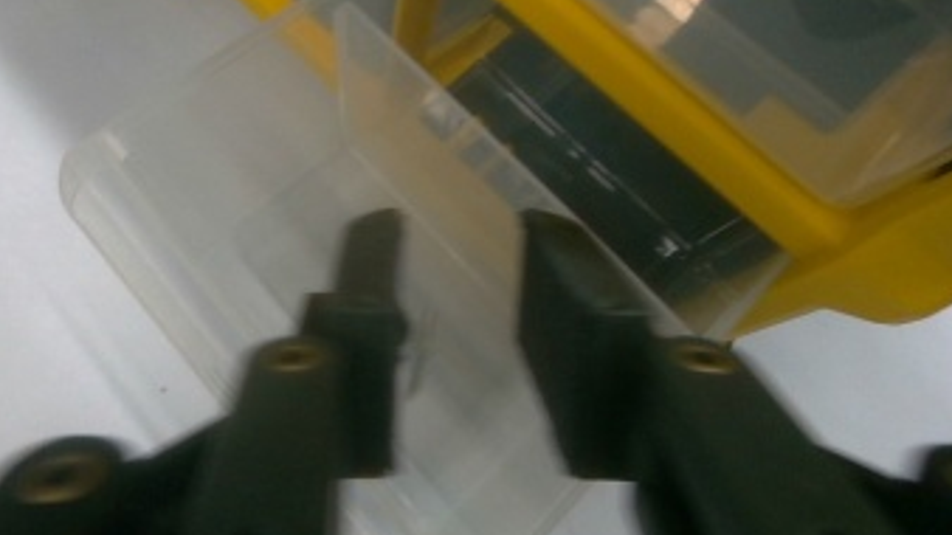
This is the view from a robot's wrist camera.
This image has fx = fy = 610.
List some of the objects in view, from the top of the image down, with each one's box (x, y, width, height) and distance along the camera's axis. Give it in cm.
small metal screw: [673, 344, 65, 30], 8.2 cm
small metal screw: [268, 344, 56, 28], 8.5 cm
small metal screw: [17, 453, 93, 51], 6.8 cm

